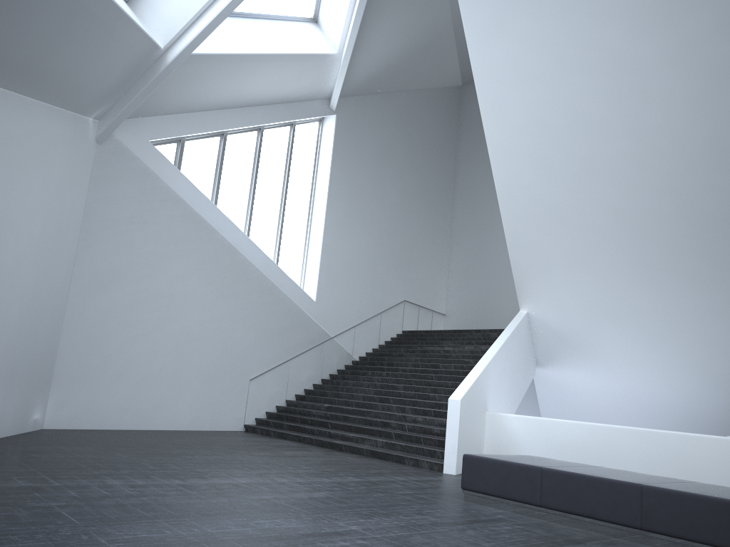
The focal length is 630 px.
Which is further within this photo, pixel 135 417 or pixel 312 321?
pixel 312 321

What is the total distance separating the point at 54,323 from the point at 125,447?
9.84 ft

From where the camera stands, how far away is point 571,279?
14325 millimetres

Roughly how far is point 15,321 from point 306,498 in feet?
18.6

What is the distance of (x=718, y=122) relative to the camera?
950 centimetres

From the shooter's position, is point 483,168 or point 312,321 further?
point 483,168

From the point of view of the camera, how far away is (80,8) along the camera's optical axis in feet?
26.6

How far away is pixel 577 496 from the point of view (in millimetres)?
6821

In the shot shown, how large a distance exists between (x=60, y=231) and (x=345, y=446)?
6.77 meters

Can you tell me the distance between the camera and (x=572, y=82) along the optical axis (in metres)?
10.8

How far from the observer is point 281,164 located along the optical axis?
18246 millimetres

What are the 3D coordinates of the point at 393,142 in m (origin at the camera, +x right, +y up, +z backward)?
(1.02, 4.64, -22.44)

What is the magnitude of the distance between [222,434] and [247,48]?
28.2ft

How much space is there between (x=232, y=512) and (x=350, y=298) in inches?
559

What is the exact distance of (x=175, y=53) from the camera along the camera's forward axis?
11.5 m

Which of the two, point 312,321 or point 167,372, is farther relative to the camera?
point 312,321

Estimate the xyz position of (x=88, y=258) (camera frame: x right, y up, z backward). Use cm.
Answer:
(-542, 30, -1238)

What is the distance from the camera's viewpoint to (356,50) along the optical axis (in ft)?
55.9

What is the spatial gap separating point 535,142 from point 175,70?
7.23 metres

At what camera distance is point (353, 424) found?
14091 millimetres

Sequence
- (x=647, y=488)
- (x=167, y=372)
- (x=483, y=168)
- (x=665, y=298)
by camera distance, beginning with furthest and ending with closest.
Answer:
(x=483, y=168)
(x=167, y=372)
(x=665, y=298)
(x=647, y=488)

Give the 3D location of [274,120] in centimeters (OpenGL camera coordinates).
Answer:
(-246, 415, -1708)

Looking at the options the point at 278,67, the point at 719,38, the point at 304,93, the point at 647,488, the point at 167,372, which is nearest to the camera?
the point at 647,488
